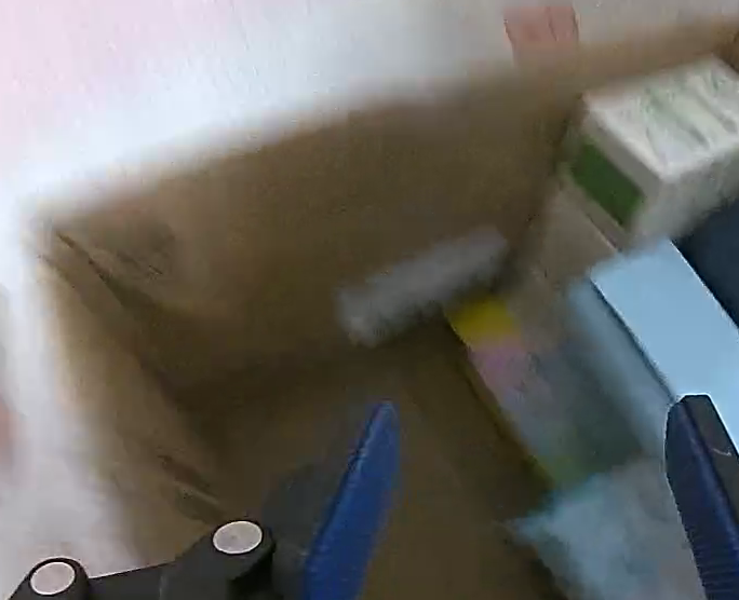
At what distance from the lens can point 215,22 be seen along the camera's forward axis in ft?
1.419

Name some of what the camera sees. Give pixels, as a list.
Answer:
- light blue case (717, 377)
- box (360, 169)

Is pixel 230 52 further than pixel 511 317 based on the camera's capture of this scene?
Yes

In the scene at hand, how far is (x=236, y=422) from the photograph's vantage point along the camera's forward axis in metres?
0.337

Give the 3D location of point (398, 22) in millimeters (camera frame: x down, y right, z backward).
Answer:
(-199, 14, -451)

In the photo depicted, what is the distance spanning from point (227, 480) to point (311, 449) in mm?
47

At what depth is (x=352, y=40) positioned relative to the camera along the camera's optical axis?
0.445m

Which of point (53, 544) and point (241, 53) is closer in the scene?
point (53, 544)

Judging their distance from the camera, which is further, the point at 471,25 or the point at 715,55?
the point at 471,25

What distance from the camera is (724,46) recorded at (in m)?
0.263

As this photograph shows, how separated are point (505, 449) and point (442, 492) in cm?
4.3

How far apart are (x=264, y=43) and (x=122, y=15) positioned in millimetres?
106

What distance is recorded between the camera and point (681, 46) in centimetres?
25.7

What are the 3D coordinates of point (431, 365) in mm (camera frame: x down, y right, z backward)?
(36, 34, -367)

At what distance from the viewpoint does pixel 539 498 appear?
33.6 centimetres

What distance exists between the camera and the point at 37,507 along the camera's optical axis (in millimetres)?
302

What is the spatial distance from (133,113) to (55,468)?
0.224 meters

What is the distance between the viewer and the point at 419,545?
31.9 cm
